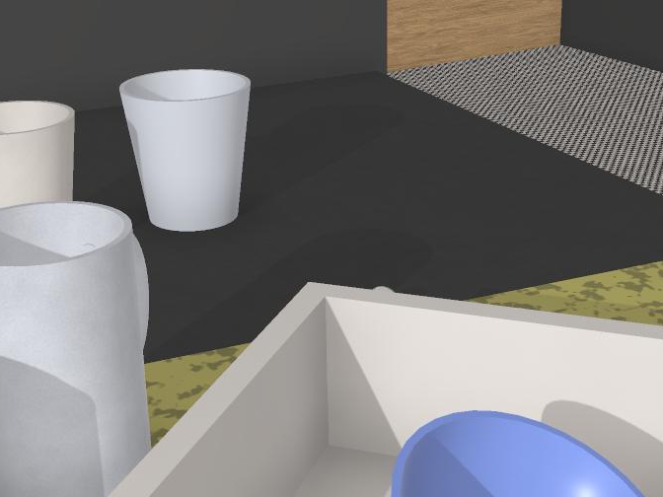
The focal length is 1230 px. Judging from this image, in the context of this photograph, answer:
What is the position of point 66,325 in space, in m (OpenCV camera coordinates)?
(-0.101, 0.029, 0.468)

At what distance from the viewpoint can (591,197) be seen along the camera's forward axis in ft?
2.777

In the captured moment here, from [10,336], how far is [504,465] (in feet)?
0.628

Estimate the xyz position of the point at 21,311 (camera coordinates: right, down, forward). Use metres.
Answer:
(-0.117, 0.024, 0.462)

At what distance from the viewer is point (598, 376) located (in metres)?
0.486

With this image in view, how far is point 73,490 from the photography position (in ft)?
1.618

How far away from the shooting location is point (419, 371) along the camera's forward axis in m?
0.513

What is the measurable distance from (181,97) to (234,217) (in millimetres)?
92

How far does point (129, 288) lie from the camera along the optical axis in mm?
489

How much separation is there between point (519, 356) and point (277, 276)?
0.849 ft

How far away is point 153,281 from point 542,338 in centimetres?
30.4

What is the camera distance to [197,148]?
77.3 cm

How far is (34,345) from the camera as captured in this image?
46.8 centimetres

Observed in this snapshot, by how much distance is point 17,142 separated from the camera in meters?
0.692

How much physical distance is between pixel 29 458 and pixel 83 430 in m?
0.024

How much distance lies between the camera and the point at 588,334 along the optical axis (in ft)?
1.578

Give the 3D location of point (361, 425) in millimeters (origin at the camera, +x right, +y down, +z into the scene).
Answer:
(13, 77, 533)
